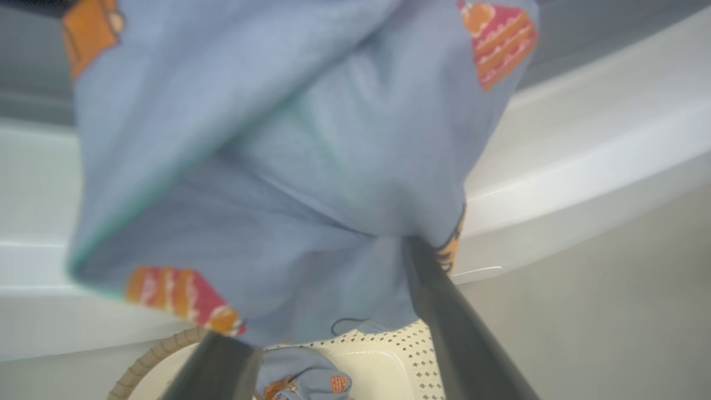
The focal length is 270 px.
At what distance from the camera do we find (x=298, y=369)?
0.947 feet

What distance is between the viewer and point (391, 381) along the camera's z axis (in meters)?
0.300
